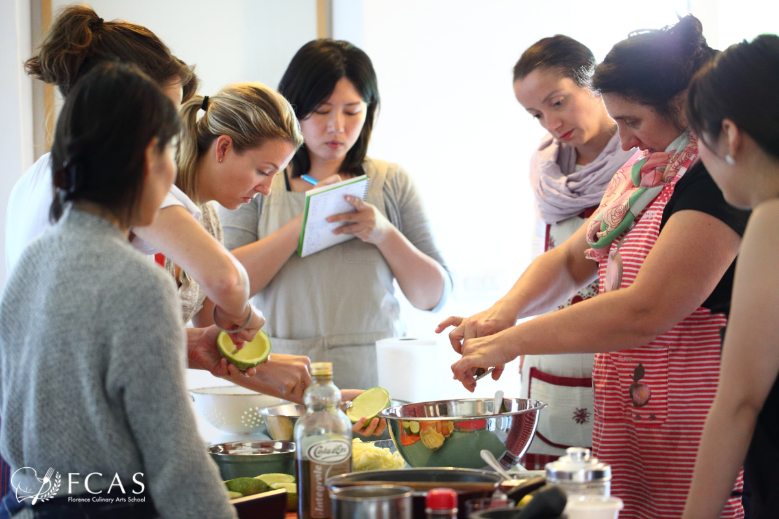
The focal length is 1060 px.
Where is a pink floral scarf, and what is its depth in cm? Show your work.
Pixel: (637, 191)
Endpoints: (584, 253), (692, 133)
Apparent span = sqrt((692 - 584)^2 + (253 - 133)^2) = 161 px
Physical span ≈ 31.4 cm
Depth = focal length * physical span / apparent span = 1060 * 31.4 / 161 = 206.7 cm
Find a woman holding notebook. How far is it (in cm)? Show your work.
Pixel: (379, 224)
Endpoints: (328, 39), (346, 385)
Apparent span = sqrt((346 - 328)^2 + (385 - 39)^2) = 346 px
Physical span ≈ 89.3 cm
Depth = focal length * physical span / apparent span = 1060 * 89.3 / 346 = 273.6 cm
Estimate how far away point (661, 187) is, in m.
2.036
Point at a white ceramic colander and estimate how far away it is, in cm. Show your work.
Pixel: (233, 408)
Endpoints: (192, 401), (287, 402)
Apparent span = sqrt((287 - 192)^2 + (402 - 401)^2) = 95 px
Physical span ≈ 20.7 cm
Depth = focal length * physical span / apparent span = 1060 * 20.7 / 95 = 231.0 cm
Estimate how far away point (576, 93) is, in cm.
258.0
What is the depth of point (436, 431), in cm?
178.0
